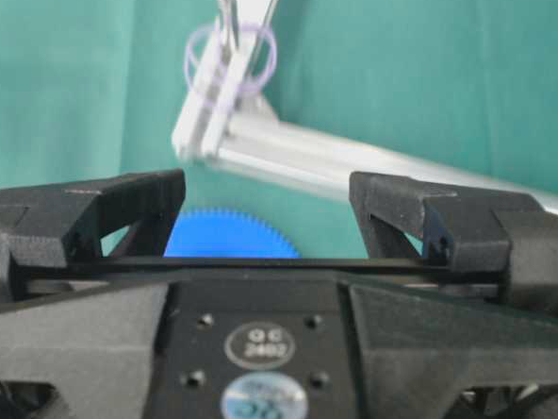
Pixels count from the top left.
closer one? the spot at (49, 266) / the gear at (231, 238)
spot at (49, 266)

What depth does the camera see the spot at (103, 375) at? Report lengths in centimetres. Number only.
8.4

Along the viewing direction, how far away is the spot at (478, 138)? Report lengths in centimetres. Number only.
37.2

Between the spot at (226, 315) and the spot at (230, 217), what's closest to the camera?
spot at (226, 315)

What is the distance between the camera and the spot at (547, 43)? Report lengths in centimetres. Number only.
38.9

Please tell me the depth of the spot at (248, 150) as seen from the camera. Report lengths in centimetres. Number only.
35.4

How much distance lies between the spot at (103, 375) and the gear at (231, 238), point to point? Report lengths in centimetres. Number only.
26.3

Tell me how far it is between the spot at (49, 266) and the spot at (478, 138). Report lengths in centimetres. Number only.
31.0

